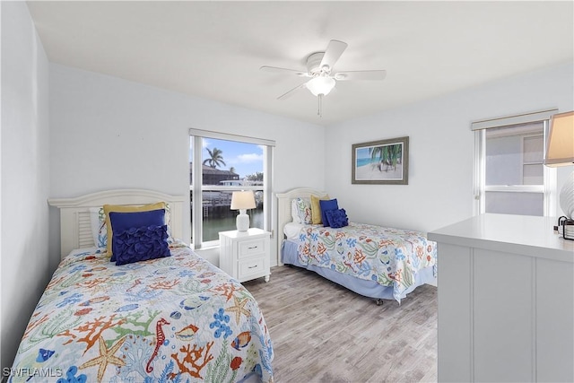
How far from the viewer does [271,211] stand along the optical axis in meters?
3.85

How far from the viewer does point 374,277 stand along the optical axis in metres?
2.63

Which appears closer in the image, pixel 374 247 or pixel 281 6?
pixel 281 6

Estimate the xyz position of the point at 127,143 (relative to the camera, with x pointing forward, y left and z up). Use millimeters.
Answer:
(2633, 1697, 516)

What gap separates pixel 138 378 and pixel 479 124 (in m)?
3.65

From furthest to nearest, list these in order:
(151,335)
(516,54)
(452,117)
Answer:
(452,117)
(516,54)
(151,335)

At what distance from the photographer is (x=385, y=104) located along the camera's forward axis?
337cm

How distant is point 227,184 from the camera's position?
348 cm

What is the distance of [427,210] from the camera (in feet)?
10.7

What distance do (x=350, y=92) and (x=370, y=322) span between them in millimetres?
2473

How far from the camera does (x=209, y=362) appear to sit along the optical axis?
1.22 metres

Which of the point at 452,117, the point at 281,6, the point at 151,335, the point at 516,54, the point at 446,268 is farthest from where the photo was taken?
the point at 452,117

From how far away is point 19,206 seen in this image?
1.40 m

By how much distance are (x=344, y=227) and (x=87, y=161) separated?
3083 mm

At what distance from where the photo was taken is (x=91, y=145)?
2441mm

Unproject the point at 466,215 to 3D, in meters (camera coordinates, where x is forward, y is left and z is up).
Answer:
(2.94, -2.14, -0.29)

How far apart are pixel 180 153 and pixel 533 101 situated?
380cm

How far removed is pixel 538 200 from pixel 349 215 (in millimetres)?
2304

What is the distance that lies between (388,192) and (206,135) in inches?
106

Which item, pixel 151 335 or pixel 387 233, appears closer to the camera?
pixel 151 335

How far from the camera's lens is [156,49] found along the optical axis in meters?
2.01

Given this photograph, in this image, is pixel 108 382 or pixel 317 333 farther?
pixel 317 333

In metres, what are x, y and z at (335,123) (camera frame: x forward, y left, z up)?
(4.38, -0.87, 1.21)
